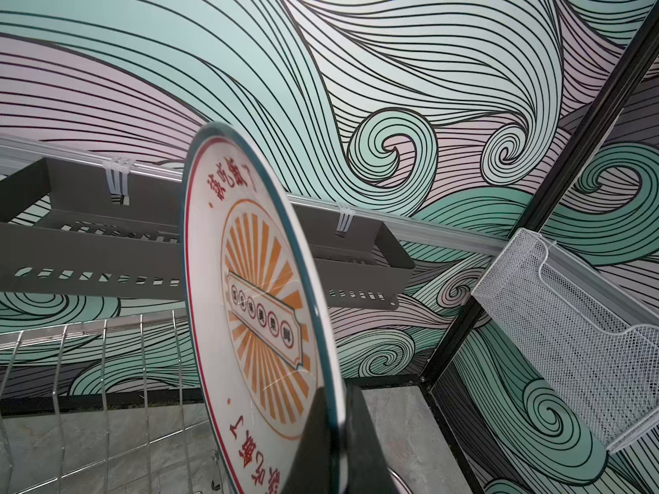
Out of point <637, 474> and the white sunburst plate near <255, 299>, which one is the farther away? point <637, 474>
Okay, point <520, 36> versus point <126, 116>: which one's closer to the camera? point <126, 116>
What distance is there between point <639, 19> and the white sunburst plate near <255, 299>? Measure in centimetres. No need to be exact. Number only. 65
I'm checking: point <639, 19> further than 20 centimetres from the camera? Yes
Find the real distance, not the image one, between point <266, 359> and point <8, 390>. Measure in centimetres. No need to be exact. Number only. 57
